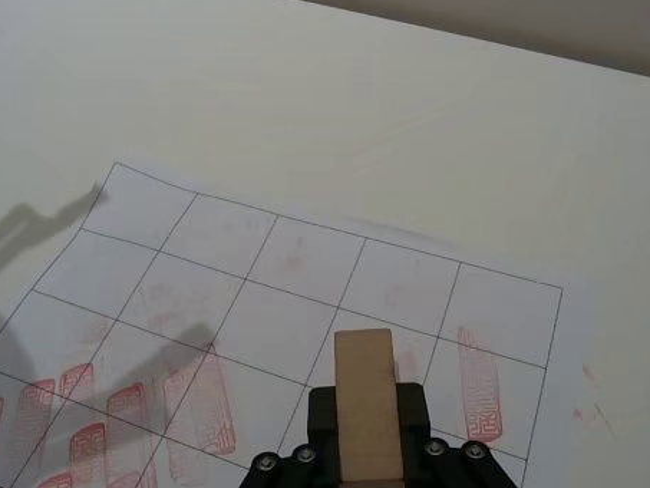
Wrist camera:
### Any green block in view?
no

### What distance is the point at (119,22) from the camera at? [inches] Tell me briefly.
Close to 12.9 in.

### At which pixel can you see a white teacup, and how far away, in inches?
I can't see the white teacup here.

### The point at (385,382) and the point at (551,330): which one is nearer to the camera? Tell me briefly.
Looks like the point at (385,382).

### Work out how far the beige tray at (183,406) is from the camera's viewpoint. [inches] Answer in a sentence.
I can't find the beige tray in this picture.

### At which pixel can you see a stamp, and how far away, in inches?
(368,395), 6.2 in

